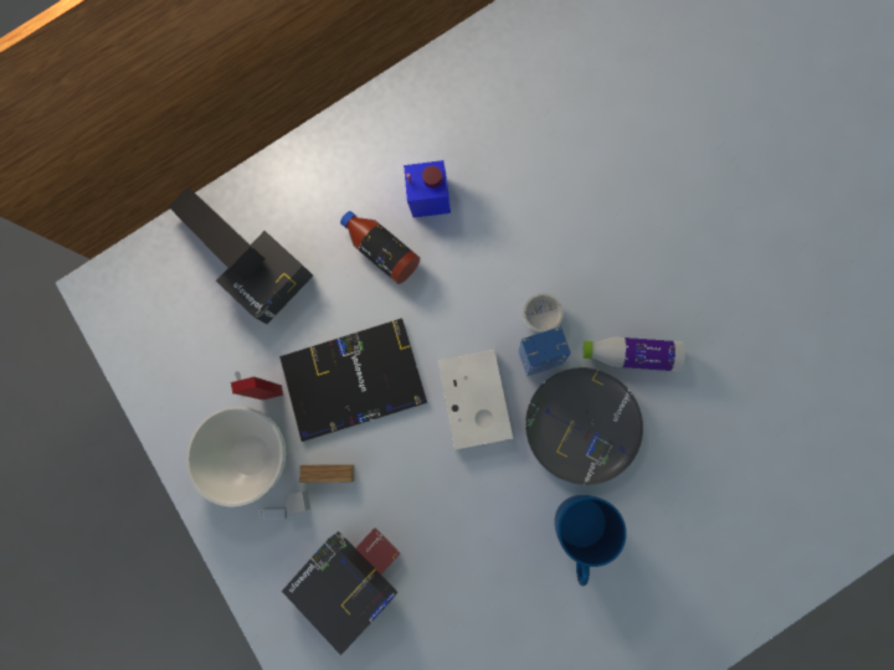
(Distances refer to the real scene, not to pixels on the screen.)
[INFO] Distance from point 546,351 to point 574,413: 0.162 metres
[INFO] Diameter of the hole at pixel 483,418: 0.030 metres
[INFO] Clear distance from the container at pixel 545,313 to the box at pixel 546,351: 0.013 metres
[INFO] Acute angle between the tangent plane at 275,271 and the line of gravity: 90°
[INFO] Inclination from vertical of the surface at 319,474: 90°
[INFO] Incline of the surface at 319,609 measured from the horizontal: 12°
